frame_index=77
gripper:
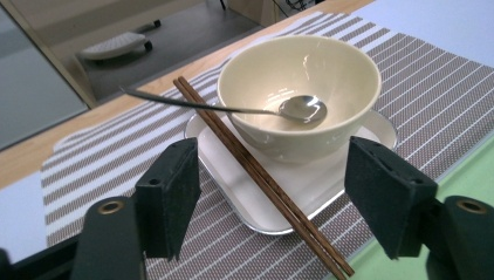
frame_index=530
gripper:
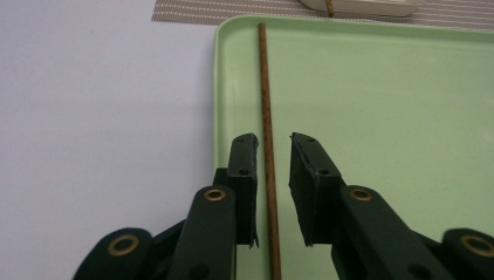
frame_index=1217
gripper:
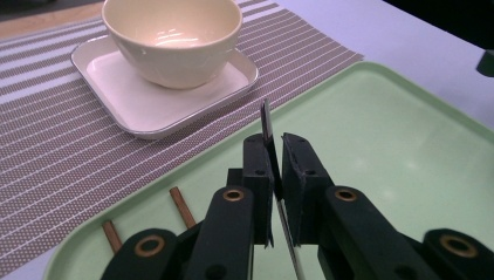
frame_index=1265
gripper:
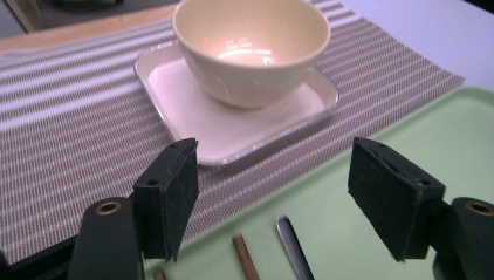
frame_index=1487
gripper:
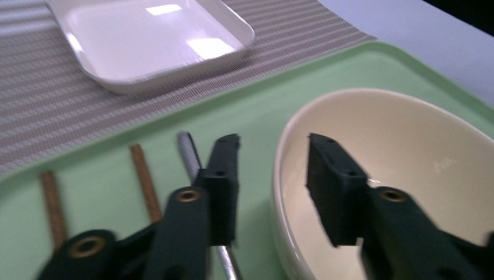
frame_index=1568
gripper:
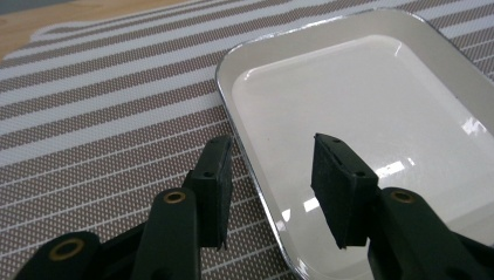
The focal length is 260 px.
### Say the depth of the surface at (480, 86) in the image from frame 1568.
Close to 0.149 m.

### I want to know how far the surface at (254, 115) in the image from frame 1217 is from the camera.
About 0.253 m.

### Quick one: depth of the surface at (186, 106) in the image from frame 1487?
0.178 m, roughly.

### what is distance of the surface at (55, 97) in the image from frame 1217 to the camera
About 0.237 m.

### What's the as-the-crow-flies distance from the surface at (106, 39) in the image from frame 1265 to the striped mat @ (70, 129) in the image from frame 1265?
Just about 0.134 m.

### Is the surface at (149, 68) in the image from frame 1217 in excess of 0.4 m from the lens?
no

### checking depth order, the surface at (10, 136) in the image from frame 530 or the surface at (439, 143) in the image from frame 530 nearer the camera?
The surface at (10, 136) in the image from frame 530 is the nearer one.

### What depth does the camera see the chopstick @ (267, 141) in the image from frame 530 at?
Depth: 0.161 m.

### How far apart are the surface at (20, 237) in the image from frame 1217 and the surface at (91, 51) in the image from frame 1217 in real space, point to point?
Estimated: 0.189 m.

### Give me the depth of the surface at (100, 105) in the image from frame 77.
Its depth is about 1.324 m.

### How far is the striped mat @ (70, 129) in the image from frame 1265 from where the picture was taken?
0.205 m, roughly.

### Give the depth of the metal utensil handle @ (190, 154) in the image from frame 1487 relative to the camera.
Around 0.168 m.

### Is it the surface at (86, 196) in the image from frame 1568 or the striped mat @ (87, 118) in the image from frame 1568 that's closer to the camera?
The closer one is the surface at (86, 196) in the image from frame 1568.

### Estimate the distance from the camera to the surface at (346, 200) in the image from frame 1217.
Maybe 0.068 m.

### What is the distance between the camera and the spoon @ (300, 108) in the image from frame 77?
Estimated at 0.240 m.

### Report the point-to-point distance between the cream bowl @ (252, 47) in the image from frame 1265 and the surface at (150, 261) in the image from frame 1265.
I get 0.204 m.

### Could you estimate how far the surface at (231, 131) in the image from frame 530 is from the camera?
The surface at (231, 131) in the image from frame 530 sits about 0.165 m away.

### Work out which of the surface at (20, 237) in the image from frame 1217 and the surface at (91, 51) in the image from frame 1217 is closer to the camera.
Should be the surface at (20, 237) in the image from frame 1217.

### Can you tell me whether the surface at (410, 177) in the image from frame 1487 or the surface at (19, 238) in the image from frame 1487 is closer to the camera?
Looks like the surface at (19, 238) in the image from frame 1487.

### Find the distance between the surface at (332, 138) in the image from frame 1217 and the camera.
I'd say 0.243 m.

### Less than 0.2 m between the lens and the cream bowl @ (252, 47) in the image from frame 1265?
no

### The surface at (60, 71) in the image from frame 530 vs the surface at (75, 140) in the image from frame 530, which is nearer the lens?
The nearer one is the surface at (75, 140) in the image from frame 530.

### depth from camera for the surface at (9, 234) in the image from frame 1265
The depth is 0.155 m.

